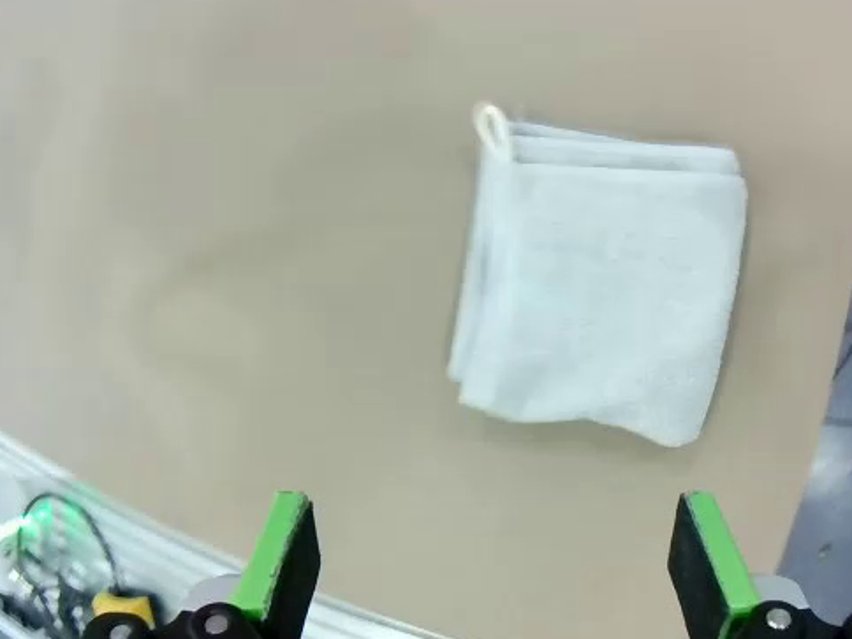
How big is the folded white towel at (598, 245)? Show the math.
True size: about 18.3 cm
Edges: (570, 420), (616, 138)
Size in the image = sqrt((616 - 570)^2 + (420 - 138)^2) = 286 px
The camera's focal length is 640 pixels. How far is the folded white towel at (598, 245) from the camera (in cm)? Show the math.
Depth = focal length * true size / size in the image = 640 * 18.3 / 286 = 41.0 cm
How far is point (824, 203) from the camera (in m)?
0.377
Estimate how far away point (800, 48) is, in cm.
36.9
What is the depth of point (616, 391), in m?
0.379
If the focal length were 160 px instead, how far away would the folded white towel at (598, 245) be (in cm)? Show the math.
Depth = focal length * true size / size in the image = 160 * 18.3 / 286 = 10.2 cm
